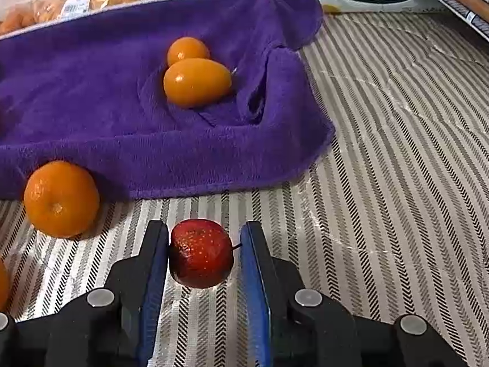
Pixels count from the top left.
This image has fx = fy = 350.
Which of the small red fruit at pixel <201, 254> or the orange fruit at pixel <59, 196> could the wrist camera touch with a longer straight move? The orange fruit
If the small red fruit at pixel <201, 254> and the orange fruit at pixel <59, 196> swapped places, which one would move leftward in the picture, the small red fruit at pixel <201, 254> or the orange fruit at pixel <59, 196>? The small red fruit
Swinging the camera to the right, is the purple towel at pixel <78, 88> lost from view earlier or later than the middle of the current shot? Earlier
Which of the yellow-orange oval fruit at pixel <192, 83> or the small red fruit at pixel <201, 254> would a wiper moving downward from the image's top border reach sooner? The yellow-orange oval fruit
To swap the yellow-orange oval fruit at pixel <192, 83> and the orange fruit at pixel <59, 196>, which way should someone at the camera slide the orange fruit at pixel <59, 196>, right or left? Right
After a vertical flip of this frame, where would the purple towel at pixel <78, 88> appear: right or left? Left
